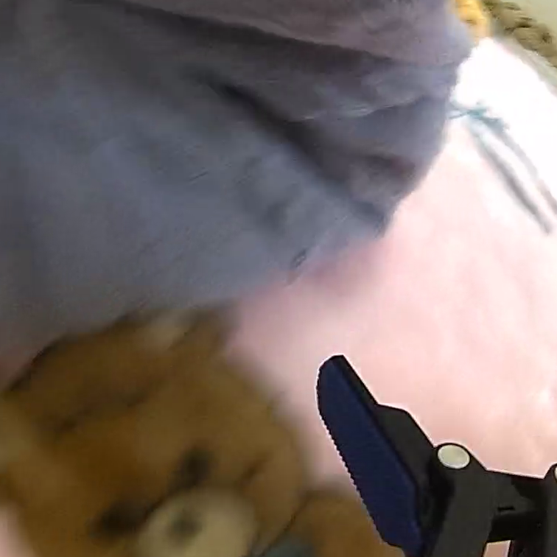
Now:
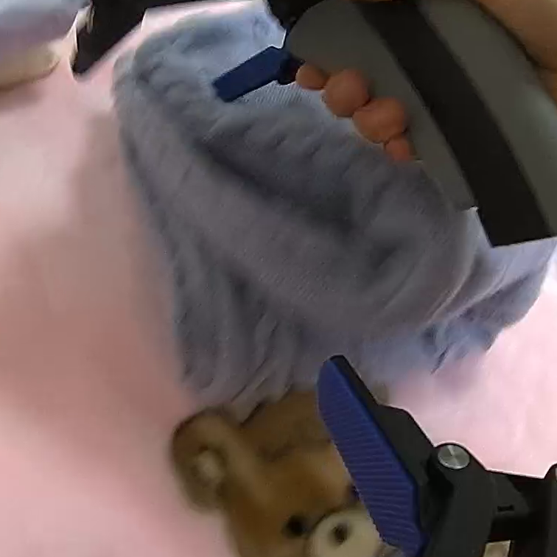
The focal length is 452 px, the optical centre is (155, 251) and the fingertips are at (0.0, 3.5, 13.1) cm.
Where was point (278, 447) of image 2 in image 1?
[72, 412]
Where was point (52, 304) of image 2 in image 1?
out of view
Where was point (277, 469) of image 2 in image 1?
[70, 445]
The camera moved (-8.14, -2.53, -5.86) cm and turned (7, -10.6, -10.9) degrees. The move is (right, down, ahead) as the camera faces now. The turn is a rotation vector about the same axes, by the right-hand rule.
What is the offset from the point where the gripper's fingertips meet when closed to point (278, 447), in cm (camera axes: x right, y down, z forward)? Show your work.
In image 1: (72, 412)
Lens distortion: too large to triangulate
Depth ≈ 21.2 cm
Right of the camera ≈ 6.4 cm
Down from the camera ≈ 10.1 cm
Offset = (right, down, depth) − fingertips = (6.4, 10.1, 21.2) − (0.0, 3.5, 13.1) = (6.4, 6.6, 8.1) cm
Between the fingers? no
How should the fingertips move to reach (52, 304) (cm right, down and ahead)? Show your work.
In image 1: out of view, so can't triangulate
Depth ≈ 25.6 cm
Right of the camera ≈ -6.0 cm
Down from the camera ≈ 3.1 cm
Offset = (right, down, depth) − fingertips = (-6.0, 3.1, 25.6) − (0.0, 3.5, 13.1) = (-6.0, -0.4, 12.5) cm
Between the fingers? no
